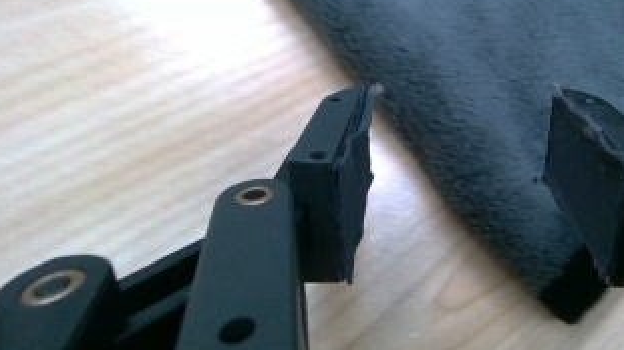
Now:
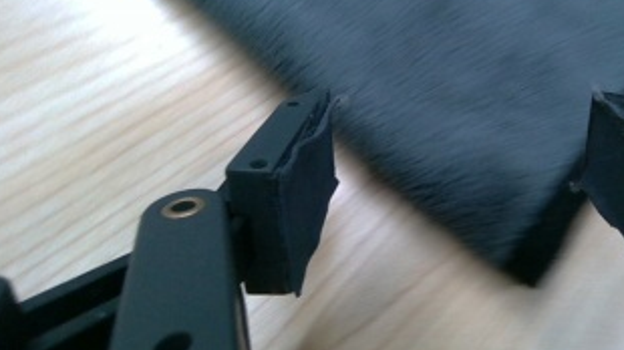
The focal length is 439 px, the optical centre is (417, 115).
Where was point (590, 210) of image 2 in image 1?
out of view
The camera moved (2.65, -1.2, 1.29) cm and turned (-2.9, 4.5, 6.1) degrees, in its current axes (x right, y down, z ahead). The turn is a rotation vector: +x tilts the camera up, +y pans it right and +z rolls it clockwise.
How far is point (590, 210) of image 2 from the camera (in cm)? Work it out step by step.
Match in image 1: out of view, so can't triangulate
Depth by eye ≈ 12.0 cm
